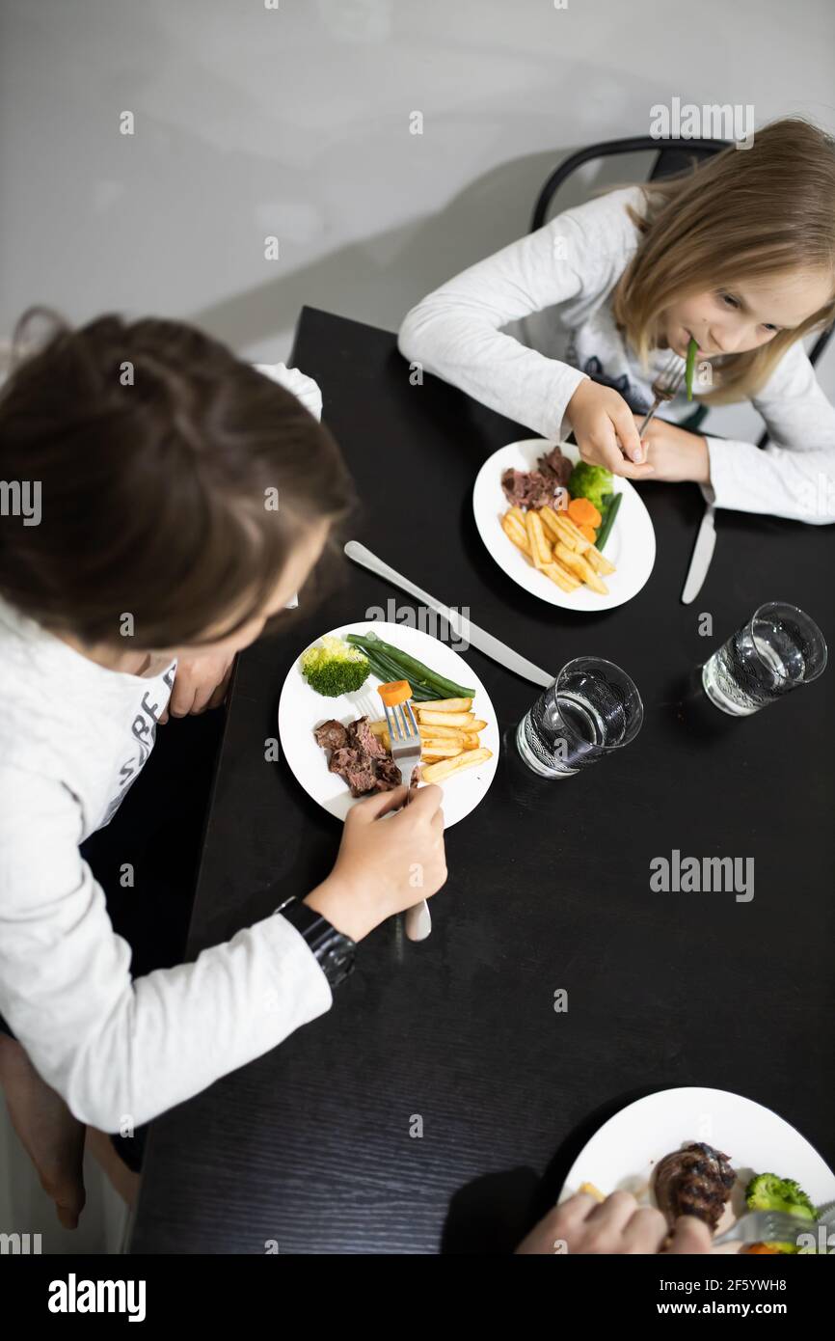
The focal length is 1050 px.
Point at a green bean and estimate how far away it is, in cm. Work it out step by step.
Pixel: (412, 667)
Opposite edges: (349, 633), (473, 697)
Size in pixels = sqrt((473 - 349)^2 + (697 - 633)^2) = 140 px
Real size ≈ 12.0 cm
Distance from the camera = focal length * real size / size in pixels = 1050 * 12.0 / 140 = 90.0 cm
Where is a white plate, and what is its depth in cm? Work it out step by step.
Pixel: (370, 705)
Opposite edges: (279, 722), (494, 722)
Size in pixels = 494 - 279 = 215 px
Real size ≈ 17.6 cm
Distance from the camera = focal length * real size / size in pixels = 1050 * 17.6 / 215 = 86.0 cm
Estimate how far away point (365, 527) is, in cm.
97.6
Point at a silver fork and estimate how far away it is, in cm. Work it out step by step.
Pixel: (408, 763)
Opposite edges: (399, 704), (421, 938)
Size in pixels = sqrt((421 - 399)^2 + (938 - 704)^2) = 235 px
Real size ≈ 18.6 cm
Distance from the camera = focal length * real size / size in pixels = 1050 * 18.6 / 235 = 83.1 cm
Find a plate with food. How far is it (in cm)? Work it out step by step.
Pixel: (360, 727)
Opposite edges: (282, 695), (497, 743)
Size in pixels = sqrt((497 - 282)^2 + (743 - 695)^2) = 220 px
Real size ≈ 18.2 cm
Distance from the camera = focal length * real size / size in pixels = 1050 * 18.2 / 220 = 86.9 cm
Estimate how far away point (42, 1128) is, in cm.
89.5
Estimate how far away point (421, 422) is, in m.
1.060
